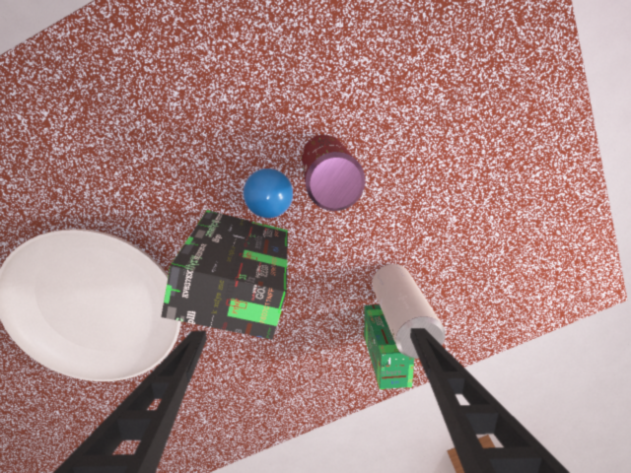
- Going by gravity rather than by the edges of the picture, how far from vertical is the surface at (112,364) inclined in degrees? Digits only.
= 60
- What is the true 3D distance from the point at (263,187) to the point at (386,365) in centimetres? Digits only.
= 24.7
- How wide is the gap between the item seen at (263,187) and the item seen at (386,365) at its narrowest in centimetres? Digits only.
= 18.3
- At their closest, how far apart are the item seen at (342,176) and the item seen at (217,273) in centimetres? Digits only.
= 7.6
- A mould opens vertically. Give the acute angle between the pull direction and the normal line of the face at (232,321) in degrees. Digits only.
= 0
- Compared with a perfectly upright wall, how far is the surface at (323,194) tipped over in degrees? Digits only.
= 90
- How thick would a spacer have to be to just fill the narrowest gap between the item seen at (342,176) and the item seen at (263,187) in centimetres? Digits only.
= 2.0
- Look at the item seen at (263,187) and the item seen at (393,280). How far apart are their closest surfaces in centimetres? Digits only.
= 15.3
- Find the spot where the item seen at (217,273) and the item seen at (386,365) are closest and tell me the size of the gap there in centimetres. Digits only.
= 13.5
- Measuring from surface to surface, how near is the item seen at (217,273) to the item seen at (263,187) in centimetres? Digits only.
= 1.9
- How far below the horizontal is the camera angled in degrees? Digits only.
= 68
